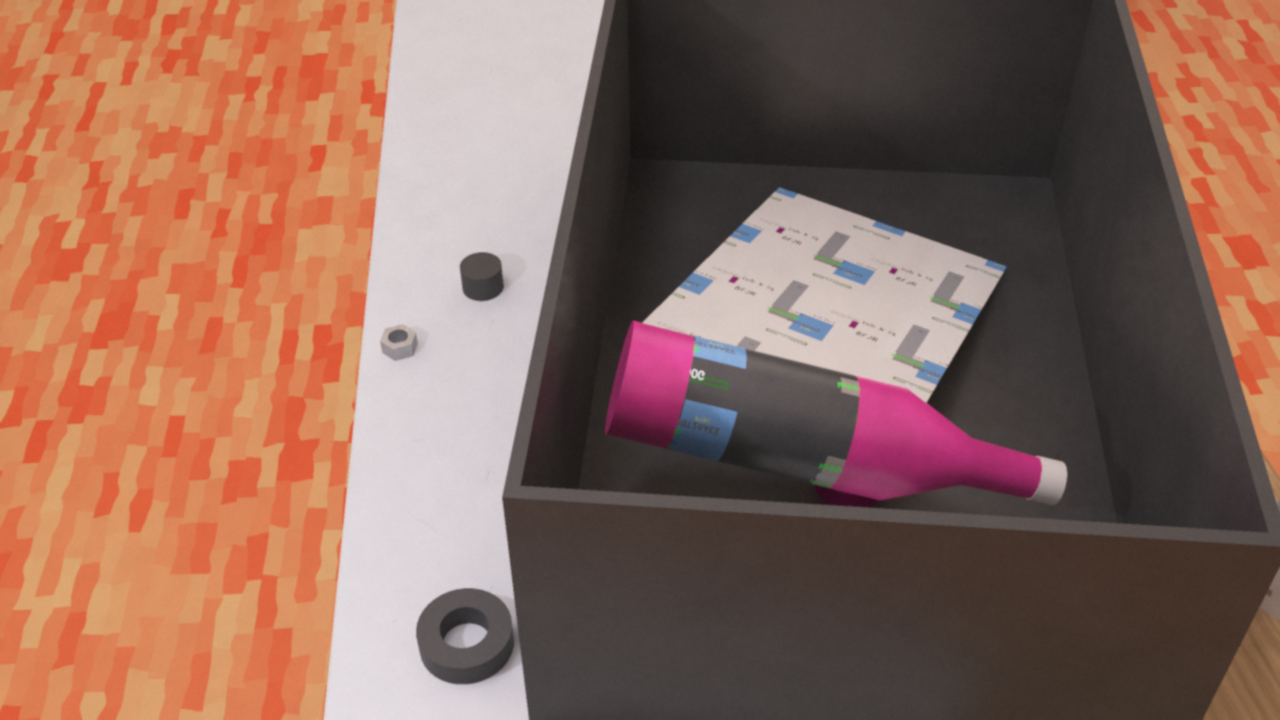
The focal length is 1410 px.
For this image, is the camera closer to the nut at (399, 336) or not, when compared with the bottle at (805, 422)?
no
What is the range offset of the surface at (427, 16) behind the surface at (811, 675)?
The surface at (427, 16) sits 67 centimetres further back.
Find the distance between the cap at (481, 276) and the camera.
Somewhere near 116 centimetres.
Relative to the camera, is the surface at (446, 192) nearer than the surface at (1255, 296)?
yes
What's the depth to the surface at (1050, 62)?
It's roughly 120 centimetres from the lens.
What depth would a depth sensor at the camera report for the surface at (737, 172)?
Approximately 129 centimetres.
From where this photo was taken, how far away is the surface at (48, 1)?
303 centimetres or so.
